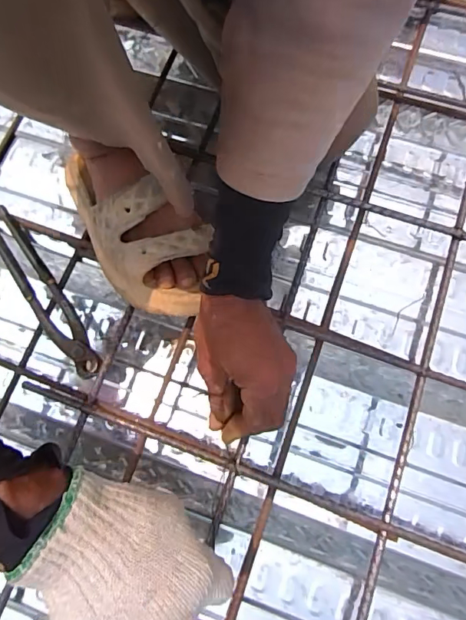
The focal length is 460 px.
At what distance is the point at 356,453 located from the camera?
0.524 meters

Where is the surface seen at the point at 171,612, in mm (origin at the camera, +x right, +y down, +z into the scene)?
(-39, 189, 294)

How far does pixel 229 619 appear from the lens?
436 millimetres

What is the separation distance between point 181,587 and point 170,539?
2.8 centimetres

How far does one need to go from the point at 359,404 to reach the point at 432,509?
0.424 ft

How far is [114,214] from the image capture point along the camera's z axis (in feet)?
1.513

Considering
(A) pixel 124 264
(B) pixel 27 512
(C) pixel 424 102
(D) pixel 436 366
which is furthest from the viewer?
(C) pixel 424 102

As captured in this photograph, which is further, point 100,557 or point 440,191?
point 440,191

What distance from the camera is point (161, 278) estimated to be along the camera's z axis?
1.505 ft

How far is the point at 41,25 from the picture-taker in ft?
0.594

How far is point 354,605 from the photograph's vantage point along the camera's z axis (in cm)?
45.6

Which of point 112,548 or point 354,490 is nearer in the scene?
point 112,548

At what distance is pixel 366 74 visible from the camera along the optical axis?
314mm

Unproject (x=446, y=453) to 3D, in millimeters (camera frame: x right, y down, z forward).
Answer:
(239, 160, 530)

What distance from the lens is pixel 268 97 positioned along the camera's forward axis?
310mm

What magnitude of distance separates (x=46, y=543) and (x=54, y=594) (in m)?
0.039

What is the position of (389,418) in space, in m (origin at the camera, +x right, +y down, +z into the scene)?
(0.180, 0.124, 0.538)

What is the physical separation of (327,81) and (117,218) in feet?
0.826

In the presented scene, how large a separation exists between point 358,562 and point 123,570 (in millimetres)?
296

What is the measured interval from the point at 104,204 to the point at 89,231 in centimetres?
5.4

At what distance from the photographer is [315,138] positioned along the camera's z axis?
332 millimetres

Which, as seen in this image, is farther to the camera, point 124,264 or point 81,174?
point 81,174

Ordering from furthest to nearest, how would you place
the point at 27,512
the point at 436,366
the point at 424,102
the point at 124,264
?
the point at 424,102 > the point at 436,366 > the point at 124,264 > the point at 27,512
